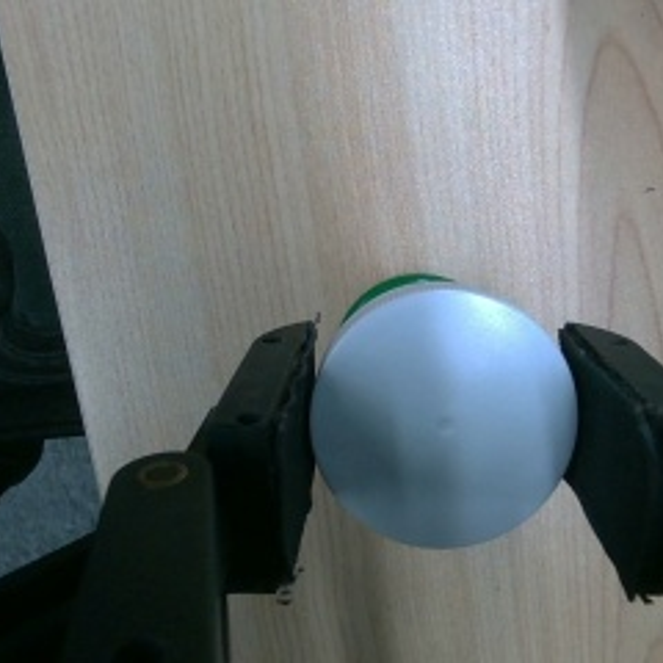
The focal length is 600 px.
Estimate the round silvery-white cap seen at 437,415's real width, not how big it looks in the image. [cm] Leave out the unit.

3.8

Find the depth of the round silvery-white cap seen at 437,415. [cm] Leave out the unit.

8.5

